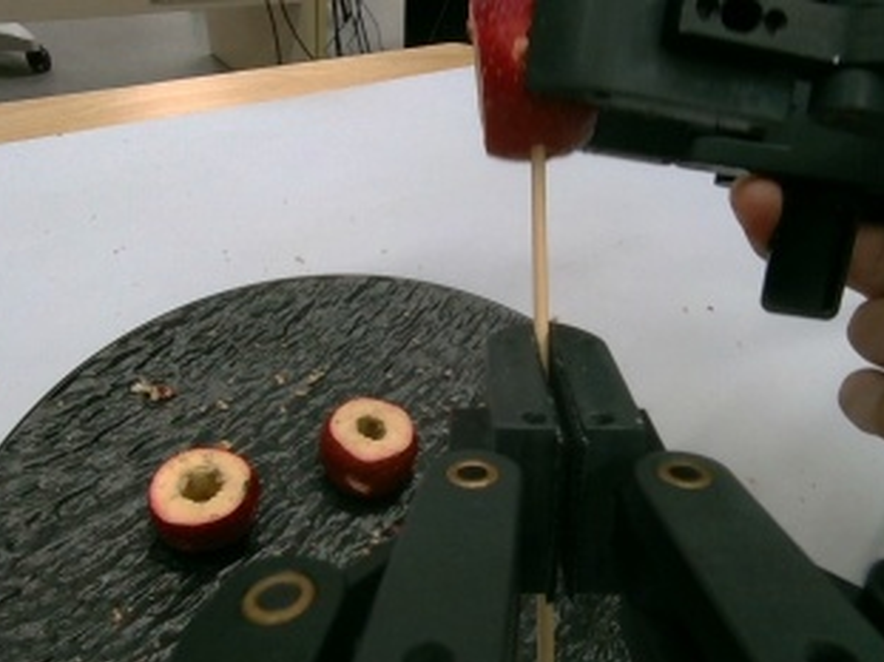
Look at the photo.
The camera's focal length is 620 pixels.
Flicking between left and right images of a stereo camera here, which would appear to jump less: the thin wooden skewer at (538,149) or the red cored fruit at (206,490)?
1. the thin wooden skewer 2. the red cored fruit
2
If a person has spotted the thin wooden skewer at (538,149), is looking leftward in the picture the right advice for finding the red cored fruit at (206,490)?
1. no 2. yes
2
Trimming the image from the top edge downward, which of the red cored fruit at (206,490) or the thin wooden skewer at (538,149) stays visible longer?
1. the thin wooden skewer 2. the red cored fruit
2
Suppose the thin wooden skewer at (538,149) was accidentally set down in the red cored fruit at (206,490)'s spot. To return it, should it go left or right in this view?
1. left 2. right
2
